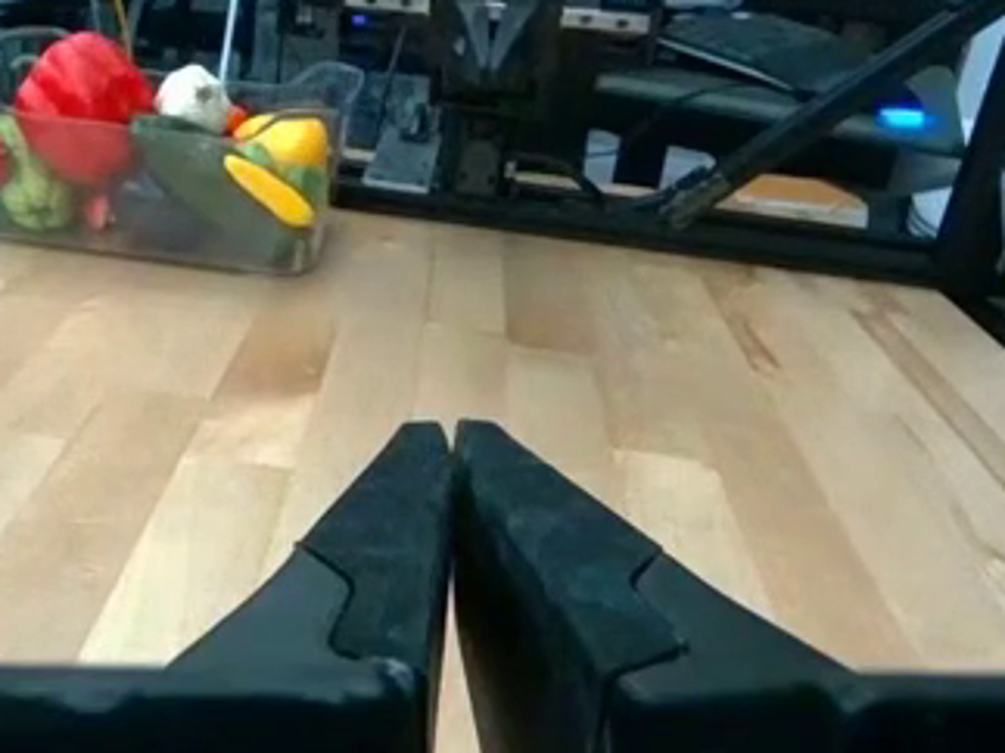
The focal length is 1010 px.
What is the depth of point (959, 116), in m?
0.94
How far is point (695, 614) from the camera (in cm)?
6.4
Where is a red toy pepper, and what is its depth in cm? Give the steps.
Location: (85, 85)
Edge pixels: (38, 61), (132, 156)
Size in the image = sqrt((132 - 38)**2 + (156 - 61)**2) = 134 px
Actual size ~ 8.3 cm
Distance from the camera = focal length * actual size / size in the image = 1010 * 8.3 / 134 = 62.6 cm
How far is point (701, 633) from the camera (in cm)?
6.1
